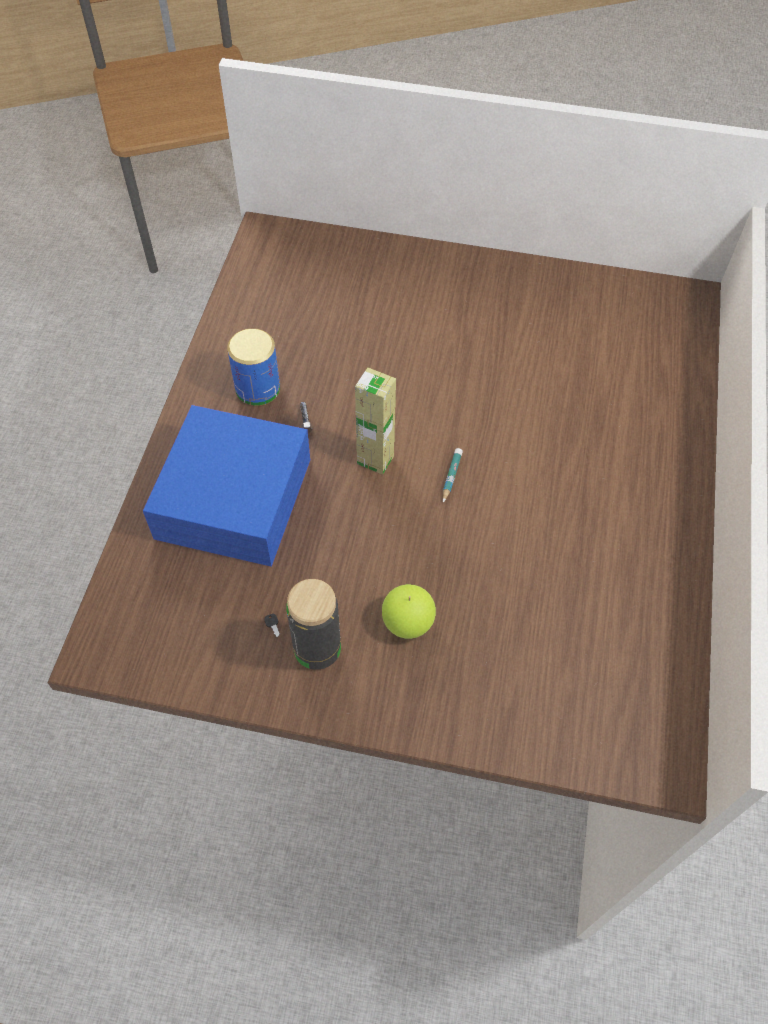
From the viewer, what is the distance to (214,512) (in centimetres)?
135.8

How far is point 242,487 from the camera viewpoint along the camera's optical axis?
4.531 feet

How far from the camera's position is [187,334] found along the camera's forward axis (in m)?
2.873

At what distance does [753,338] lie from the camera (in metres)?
1.424

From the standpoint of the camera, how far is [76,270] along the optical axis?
301.3cm

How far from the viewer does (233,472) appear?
139.5cm

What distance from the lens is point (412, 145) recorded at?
1615mm

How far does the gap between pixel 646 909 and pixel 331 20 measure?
3.158m

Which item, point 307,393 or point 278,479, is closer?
point 278,479

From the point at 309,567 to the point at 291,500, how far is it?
109 millimetres

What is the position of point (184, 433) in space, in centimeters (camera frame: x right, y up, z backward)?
(-30.0, 11.8, -143.2)

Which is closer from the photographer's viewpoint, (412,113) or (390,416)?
(390,416)

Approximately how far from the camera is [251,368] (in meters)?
1.480

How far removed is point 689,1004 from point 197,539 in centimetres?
140.9

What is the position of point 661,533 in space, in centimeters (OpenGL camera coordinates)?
(41.9, -3.2, -144.0)

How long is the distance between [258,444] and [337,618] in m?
0.330
